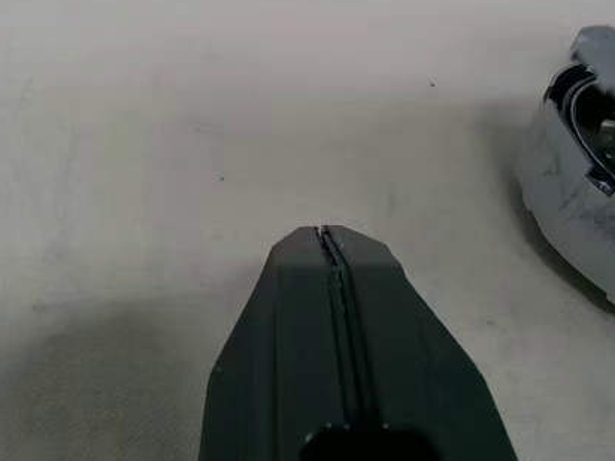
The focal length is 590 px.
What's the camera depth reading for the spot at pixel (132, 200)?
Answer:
About 0.132 metres
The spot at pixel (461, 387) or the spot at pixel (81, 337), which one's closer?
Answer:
The spot at pixel (461, 387)
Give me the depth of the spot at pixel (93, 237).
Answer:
About 0.122 metres
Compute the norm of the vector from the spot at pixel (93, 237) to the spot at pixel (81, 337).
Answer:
About 0.025 metres
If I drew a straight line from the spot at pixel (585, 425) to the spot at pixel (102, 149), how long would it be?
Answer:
About 0.121 metres
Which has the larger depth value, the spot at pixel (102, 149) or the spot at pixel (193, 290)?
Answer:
The spot at pixel (102, 149)
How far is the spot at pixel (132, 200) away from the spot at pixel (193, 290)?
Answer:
About 0.029 metres
